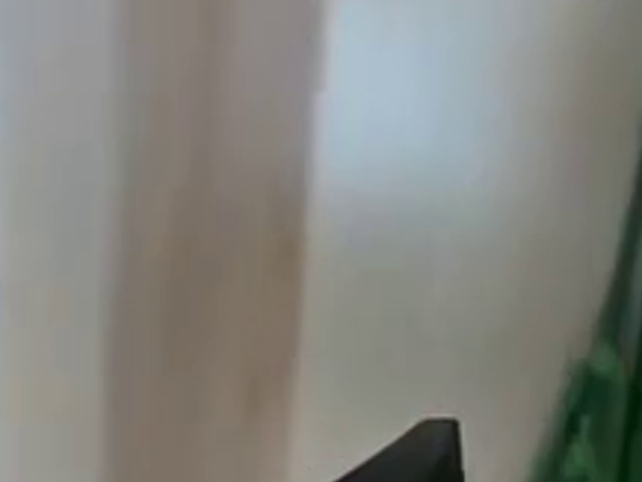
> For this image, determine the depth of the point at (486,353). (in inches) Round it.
5
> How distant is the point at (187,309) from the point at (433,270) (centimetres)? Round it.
4
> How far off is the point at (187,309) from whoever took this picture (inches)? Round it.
6
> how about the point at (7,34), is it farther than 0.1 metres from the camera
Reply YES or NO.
YES
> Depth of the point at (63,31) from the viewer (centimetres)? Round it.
14
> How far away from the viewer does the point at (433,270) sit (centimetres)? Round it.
13
